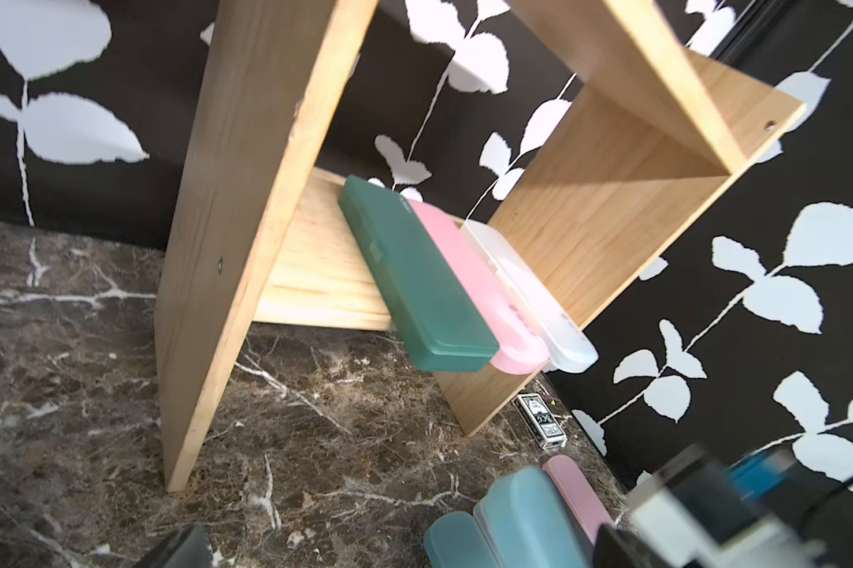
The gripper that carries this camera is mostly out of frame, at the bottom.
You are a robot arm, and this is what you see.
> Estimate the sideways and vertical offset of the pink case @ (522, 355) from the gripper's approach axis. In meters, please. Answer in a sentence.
To line the gripper up with the pink case @ (522, 355) in its own frame, it should move 0.095 m right and 0.074 m down.
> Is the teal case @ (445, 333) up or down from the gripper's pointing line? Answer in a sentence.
In the gripper frame, the vertical direction toward the teal case @ (445, 333) is down.
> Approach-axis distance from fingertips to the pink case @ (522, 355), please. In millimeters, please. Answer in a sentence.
The forward distance from the fingertips along the gripper's axis to the pink case @ (522, 355) is 211 mm.
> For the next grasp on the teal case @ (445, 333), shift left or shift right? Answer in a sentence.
From the hand's current position, the teal case @ (445, 333) is to the right.
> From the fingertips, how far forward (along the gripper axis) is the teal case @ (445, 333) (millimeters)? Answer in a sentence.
The approach depth from the fingertips to the teal case @ (445, 333) is about 169 mm.
